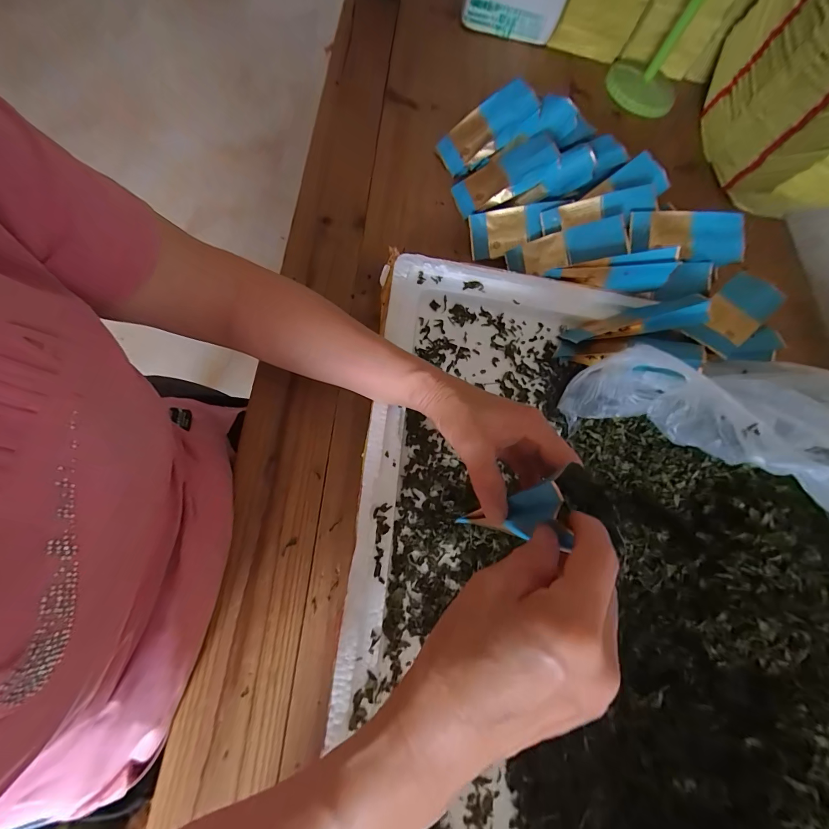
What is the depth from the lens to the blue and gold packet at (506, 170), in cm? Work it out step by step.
Opposite edges: (456, 206), (556, 146)
Actual span across the view ≈ 14.5 cm
Span in pixels = √((556 - 456)² + (206 - 146)²) = 117 px
Focal length ≈ 360 px
Depth = focal length × actual span / span in pixels = 360 × 14.5 / 117 = 44.6 cm
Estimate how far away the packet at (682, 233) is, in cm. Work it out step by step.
Opposite edges: (629, 237), (745, 239)
Actual span across the view ≈ 13.1 cm
Span in pixels = √((745 - 629)² + (239 - 237)²) = 116 px
Depth = focal length × actual span / span in pixels = 360 × 13.1 / 116 = 40.7 cm
